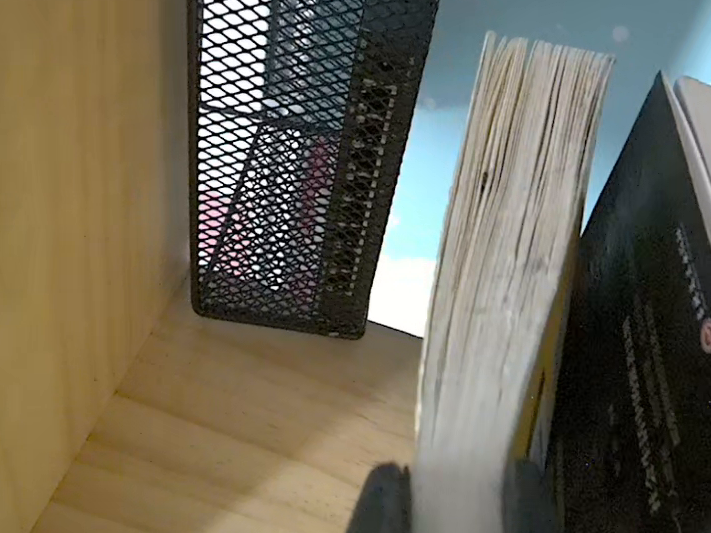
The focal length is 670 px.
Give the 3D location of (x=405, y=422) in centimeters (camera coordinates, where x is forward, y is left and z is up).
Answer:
(33.8, -2.6, -6.7)

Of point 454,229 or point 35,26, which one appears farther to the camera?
point 35,26

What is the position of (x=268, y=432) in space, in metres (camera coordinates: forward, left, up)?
(0.326, 0.035, -0.066)

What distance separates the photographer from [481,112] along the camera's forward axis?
0.116 metres

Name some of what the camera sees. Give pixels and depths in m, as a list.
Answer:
- dark books (658, 384): 0.153 m

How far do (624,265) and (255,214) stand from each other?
171mm

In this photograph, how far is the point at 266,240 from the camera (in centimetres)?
31.6

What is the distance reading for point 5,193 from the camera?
191mm

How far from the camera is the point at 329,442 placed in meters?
0.327

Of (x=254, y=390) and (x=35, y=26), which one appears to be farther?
(x=254, y=390)

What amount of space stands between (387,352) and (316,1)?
0.602ft

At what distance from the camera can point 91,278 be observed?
261 mm

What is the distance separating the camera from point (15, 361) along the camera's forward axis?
0.753 feet

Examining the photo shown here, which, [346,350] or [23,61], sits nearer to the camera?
[23,61]

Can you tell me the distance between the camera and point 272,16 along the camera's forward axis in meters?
0.236

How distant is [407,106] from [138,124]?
9.7 centimetres

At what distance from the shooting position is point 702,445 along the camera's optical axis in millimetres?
131
